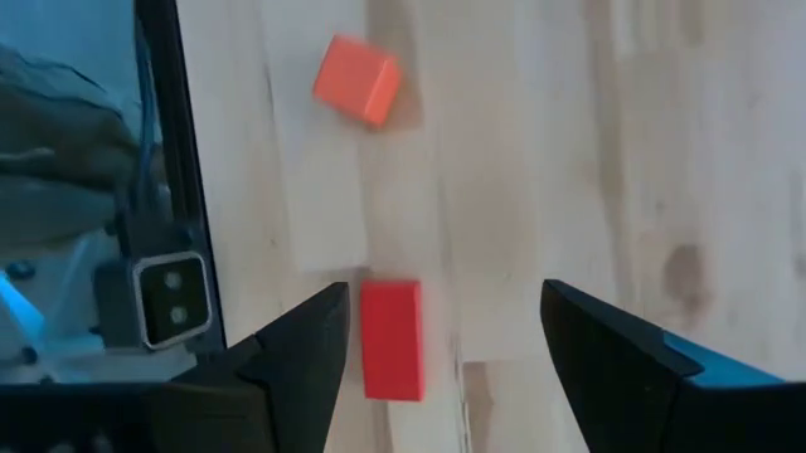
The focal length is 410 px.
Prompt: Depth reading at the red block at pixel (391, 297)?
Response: 21.0cm

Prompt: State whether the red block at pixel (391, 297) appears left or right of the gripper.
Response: left

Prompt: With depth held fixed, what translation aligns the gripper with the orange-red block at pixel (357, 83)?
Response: 3.6cm to the left, then 5.2cm up

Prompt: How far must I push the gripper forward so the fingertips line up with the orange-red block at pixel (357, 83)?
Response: 10.9cm

